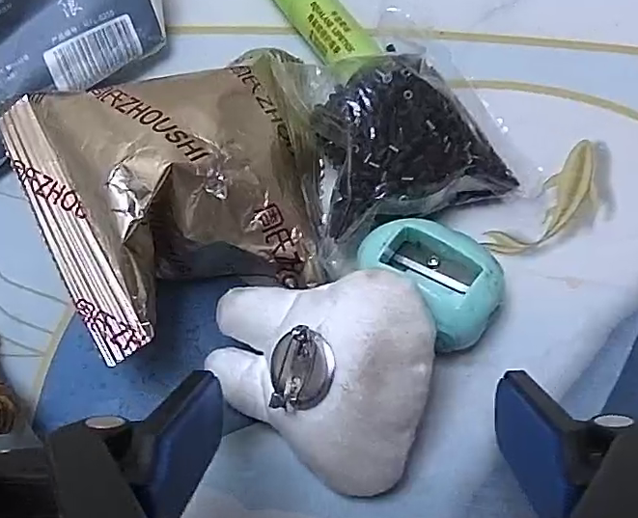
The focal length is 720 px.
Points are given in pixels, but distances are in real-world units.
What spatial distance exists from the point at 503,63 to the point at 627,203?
6.4 cm

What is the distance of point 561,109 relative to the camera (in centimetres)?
21.6

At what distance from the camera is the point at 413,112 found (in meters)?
0.193

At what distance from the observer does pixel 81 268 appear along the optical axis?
0.183 m

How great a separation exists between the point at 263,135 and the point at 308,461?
0.278 ft

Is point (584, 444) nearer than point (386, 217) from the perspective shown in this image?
Yes

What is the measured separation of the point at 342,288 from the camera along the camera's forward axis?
0.540 feet

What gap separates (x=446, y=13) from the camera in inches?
9.46

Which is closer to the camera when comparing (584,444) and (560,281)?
(584,444)

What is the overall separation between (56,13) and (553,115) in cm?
16.9

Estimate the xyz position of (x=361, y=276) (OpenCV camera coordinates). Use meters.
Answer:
(0.010, 0.004, 0.165)

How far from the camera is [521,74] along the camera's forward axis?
22.4 centimetres

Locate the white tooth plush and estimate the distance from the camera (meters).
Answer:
(342, 376), 0.157 meters

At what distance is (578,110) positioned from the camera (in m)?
0.215

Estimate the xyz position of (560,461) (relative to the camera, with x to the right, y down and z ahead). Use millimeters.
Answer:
(34, 30, 97)

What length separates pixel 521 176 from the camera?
20.7 cm

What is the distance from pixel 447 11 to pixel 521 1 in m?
0.027

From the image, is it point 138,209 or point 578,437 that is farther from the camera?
point 138,209
